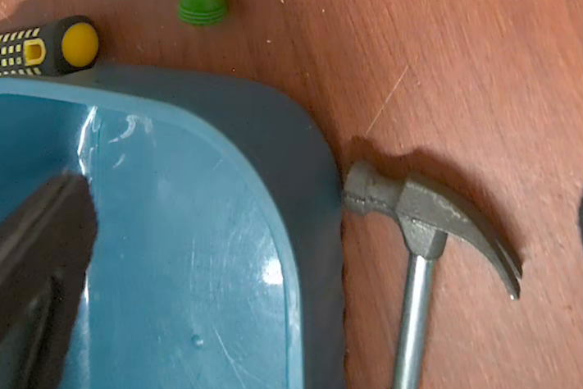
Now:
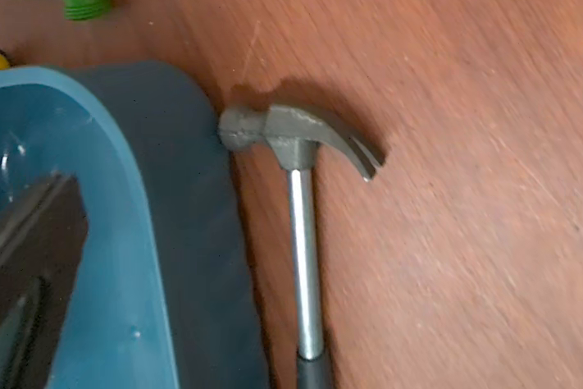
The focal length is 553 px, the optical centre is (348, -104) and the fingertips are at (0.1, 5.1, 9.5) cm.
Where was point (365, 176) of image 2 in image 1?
[508, 289]
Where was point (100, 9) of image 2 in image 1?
[218, 16]
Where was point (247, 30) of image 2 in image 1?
[383, 84]
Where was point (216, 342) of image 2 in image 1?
out of view
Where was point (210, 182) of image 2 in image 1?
[329, 246]
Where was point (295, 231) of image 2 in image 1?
[407, 311]
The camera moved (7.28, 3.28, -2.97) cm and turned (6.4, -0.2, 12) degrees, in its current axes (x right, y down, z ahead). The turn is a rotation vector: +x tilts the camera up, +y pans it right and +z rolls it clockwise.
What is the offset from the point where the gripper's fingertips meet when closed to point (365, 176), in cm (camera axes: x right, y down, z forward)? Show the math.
Same point in image 1: (508, 289)
Lens distortion: small
Without the rotation = (508, 289) rotated by (-6.4, 0.2, -12) degrees = (617, 343)
Parallax in x = 617 - 365 = 252 px
Pixels from centre = 617 - 348 = 269 px
Depth = (focal length · move right - pixels from centre · move ahead) / parallax = (553 · 7.28 - 269 · (-2.97)) / 252 = (4025.84 - (-798.93)) / 252 = 4824.77 / 252 = 19.1 cm
Right of the camera ≈ 0.6 cm
Down from the camera ≈ 9.1 cm
From the fingertips = (right, down, depth) - fingertips = (0.6, 9.1, 19.1) - (0.1, 5.1, 9.5) = (0.5, 4.0, 9.6) cm
Between the fingers? no
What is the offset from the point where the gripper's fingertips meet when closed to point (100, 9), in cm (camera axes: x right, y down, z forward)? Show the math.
Same point in image 1: (218, 16)
Lens distortion: small
Without the rotation = (218, 16) rotated by (-6.4, 0.2, -12) degrees = (251, 107)
Parallax in x = 251 - 100 = 151 px
Pixels from centre = 251 - 348 = -97 px
Depth = (focal length · move right - pixels from centre · move ahead) / parallax = (553 · 7.28 - (-97) · (-2.97)) / 151 = (4025.84 - 288.09) / 151 = 3737.75 / 151 = 24.8 cm
Right of the camera ≈ -11.1 cm
Down from the camera ≈ 4.7 cm
From the fingertips = (right, down, depth) - fingertips = (-11.1, 4.7, 24.8) - (0.1, 5.1, 9.5) = (-11.2, -0.4, 15.3) cm
Between the fingers? no
